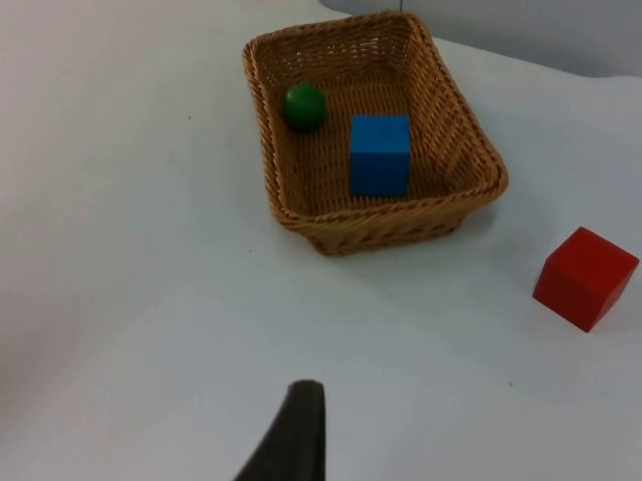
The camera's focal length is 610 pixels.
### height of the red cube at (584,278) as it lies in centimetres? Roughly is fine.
5

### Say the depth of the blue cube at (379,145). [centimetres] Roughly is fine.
52

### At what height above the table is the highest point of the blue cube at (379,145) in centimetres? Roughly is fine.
7

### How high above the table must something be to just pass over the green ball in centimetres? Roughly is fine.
5

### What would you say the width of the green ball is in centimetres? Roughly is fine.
4

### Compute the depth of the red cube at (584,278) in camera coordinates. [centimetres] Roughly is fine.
44

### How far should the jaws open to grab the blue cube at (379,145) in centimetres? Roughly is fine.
5

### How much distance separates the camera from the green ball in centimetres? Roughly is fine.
59

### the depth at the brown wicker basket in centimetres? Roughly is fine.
68

